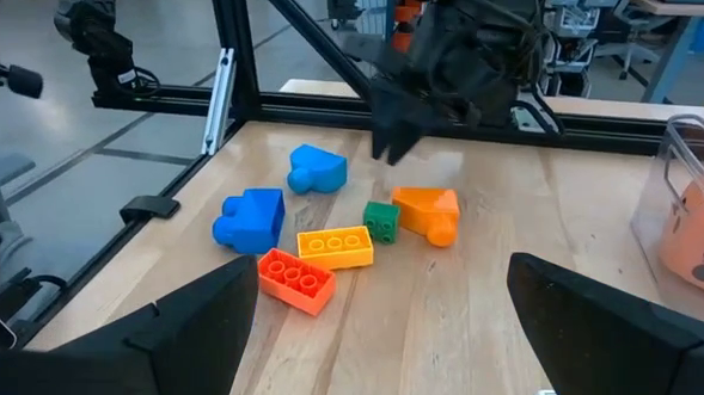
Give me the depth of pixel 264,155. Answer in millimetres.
510 mm
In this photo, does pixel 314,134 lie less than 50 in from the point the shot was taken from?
yes
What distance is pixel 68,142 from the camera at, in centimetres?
229.2 cm
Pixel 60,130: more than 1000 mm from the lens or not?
yes
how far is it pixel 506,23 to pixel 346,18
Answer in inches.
143.0 in
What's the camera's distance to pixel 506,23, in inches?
13.3 in
